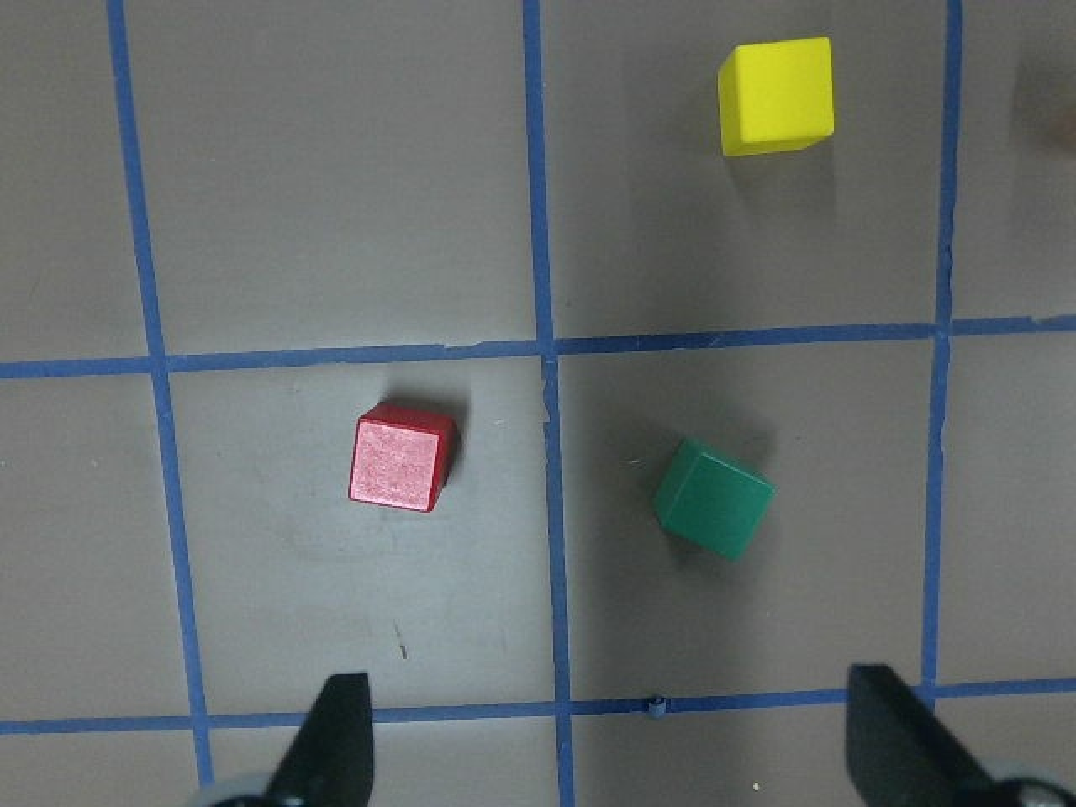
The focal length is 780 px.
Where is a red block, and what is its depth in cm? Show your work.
Pixel: (400, 458)
Endpoints: (354, 449), (447, 465)
Span in the image = √((447 - 354)² + (465 - 449)²) = 94 px
True span ≈ 5.2 cm
Depth = focal length · true span / span in the image = 780 · 5.2 / 94 = 43.1 cm
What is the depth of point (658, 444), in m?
0.484
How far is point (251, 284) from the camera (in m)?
0.468
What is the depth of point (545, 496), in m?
0.489
